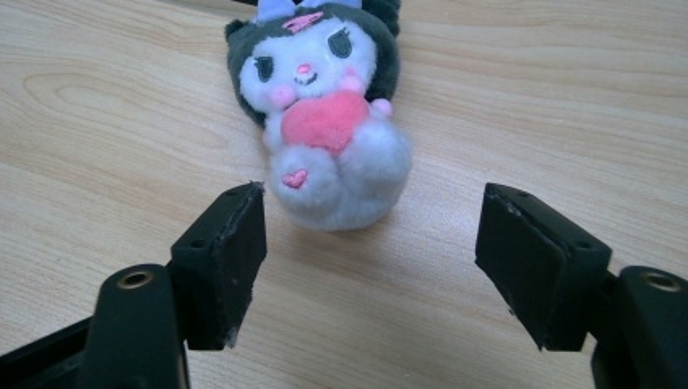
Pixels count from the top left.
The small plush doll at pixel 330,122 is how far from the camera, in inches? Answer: About 4.6 in from the camera.
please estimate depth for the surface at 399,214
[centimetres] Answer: Roughly 15.9 cm from the viewpoint.
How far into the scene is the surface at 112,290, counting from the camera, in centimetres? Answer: I'd estimate 6.3 cm.
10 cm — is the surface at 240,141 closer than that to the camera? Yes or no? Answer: no
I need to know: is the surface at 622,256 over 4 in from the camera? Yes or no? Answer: yes
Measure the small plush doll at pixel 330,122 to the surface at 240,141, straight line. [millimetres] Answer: It comes to 75 mm.
